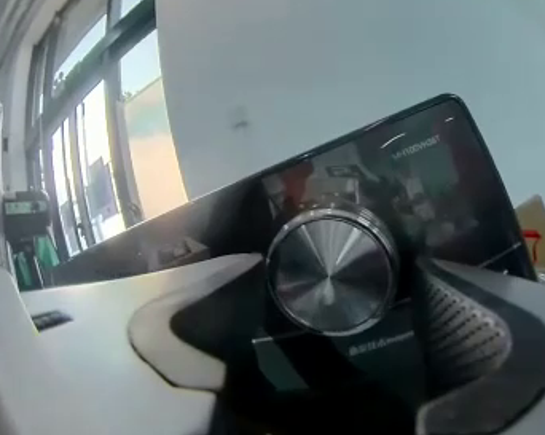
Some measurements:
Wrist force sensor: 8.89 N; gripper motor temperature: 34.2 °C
### Check: the spot at (x=528, y=155) nearer than 30 centimetres to camera?
no

### Is the spot at (x=431, y=15) nearer to the point the photo was taken from than the spot at (x=188, y=153)?
yes

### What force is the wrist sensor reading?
8.89 N

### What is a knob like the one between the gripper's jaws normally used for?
It is normally turned to adjust a setting on an appliance or device.

### camera to the dial near (x=330, y=271) distance pls
Give it in centimeters. No need to be exact. Say it as you would aloud.
eleven centimetres

### whats closer to the camera the spot at (x=456, y=137) or the spot at (x=335, y=15)
the spot at (x=456, y=137)

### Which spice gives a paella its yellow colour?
Saffron

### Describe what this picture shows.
A gripper's two jaws are on either side of a round silver knob on a glossy black panel, with a pale wall and windows behind.

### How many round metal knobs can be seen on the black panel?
There is one round metal knob.

